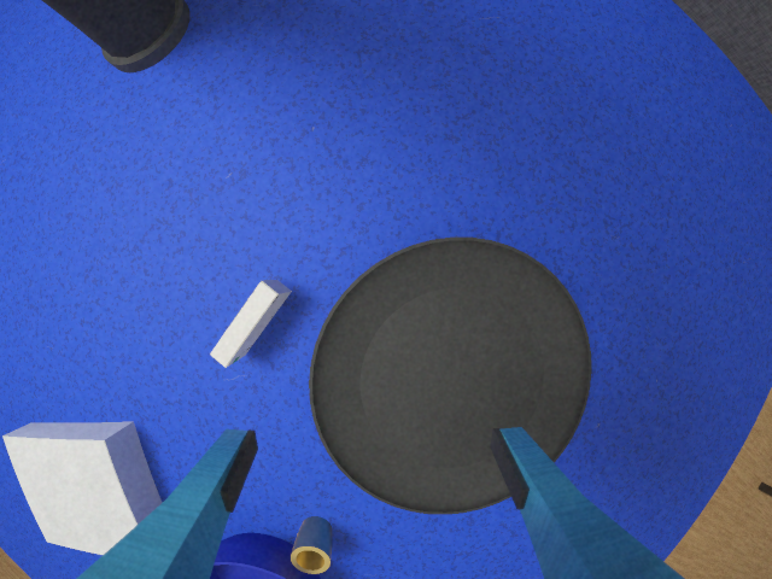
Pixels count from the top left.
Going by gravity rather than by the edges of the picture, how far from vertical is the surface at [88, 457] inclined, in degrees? 90 degrees
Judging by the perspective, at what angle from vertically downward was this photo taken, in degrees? 3 degrees
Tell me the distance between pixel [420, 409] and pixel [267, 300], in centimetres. 13.7 centimeters
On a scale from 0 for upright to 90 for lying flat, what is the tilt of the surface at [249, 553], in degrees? 4 degrees
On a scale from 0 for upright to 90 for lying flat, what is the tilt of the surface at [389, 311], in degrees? 80 degrees
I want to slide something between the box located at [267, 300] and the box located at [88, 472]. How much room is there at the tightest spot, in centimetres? 12.5 centimeters
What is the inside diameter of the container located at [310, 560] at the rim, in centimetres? 2.2 centimeters
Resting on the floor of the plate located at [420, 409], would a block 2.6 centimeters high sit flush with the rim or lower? No
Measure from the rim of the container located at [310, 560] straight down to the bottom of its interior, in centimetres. 3.9 centimeters
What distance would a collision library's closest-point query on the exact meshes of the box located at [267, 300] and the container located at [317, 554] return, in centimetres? 14.4 centimeters
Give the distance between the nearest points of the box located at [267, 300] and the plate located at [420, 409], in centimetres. 3.2 centimeters
